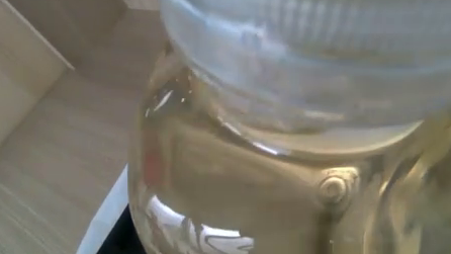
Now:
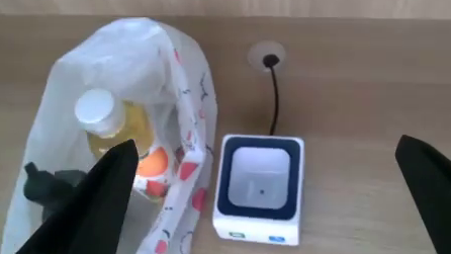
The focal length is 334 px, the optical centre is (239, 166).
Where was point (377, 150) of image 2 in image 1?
out of view
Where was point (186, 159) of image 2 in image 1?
out of view
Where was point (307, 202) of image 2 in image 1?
out of view
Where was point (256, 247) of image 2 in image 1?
out of view
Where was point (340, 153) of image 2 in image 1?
out of view
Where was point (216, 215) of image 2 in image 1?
out of view
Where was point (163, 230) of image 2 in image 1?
out of view
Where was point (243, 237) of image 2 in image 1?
out of view
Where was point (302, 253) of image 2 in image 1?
out of view
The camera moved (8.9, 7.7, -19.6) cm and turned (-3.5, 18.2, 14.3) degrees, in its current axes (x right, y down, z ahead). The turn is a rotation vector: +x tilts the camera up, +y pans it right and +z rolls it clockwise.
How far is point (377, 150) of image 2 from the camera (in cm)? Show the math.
Same point in image 1: out of view, so can't triangulate
Estimated depth ≈ 41.9 cm
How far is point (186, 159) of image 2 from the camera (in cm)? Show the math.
Same point in image 1: out of view, so can't triangulate
Estimated depth ≈ 35.1 cm
